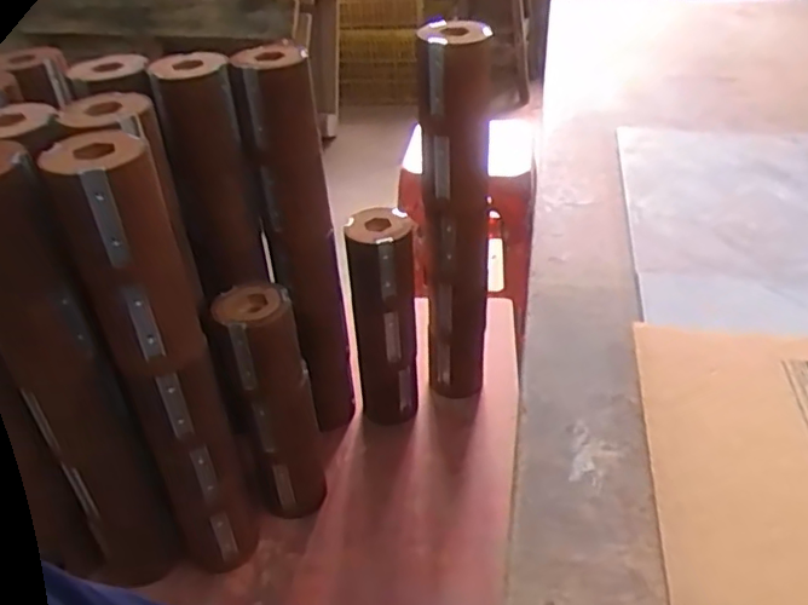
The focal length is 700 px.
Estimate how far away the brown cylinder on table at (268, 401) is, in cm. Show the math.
Opposite edges: (242, 284), (299, 518)
Real span: about 26.7 cm
Span in the image = sqrt((299 - 242)^2 + (518 - 284)^2) = 241 px
Depth = focal length * real span / span in the image = 700 * 26.7 / 241 = 77.6 cm
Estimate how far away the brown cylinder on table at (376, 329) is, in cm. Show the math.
Opposite edges: (378, 207), (383, 425)
Real span: about 28.1 cm
Span in the image = sqrt((383 - 378)^2 + (425 - 207)^2) = 218 px
Depth = focal length * real span / span in the image = 700 * 28.1 / 218 = 90.2 cm
